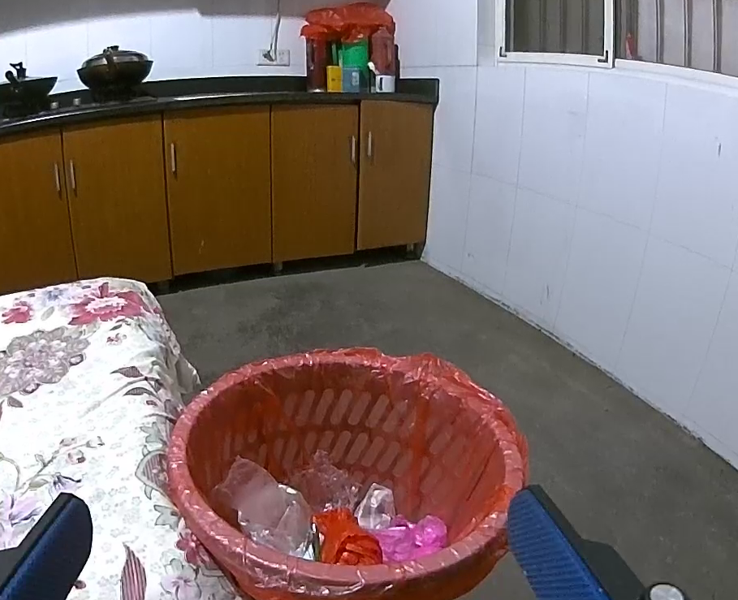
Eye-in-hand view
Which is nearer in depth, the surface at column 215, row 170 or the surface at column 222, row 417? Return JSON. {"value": "surface at column 222, row 417"}
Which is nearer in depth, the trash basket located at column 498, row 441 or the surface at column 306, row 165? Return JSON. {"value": "trash basket located at column 498, row 441"}
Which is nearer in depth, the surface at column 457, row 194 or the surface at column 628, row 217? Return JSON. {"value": "surface at column 628, row 217"}
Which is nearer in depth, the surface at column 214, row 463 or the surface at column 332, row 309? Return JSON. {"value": "surface at column 214, row 463"}
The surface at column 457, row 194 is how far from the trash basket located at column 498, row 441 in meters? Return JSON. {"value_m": 1.83}
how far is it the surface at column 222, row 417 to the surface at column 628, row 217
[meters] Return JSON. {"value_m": 1.38}
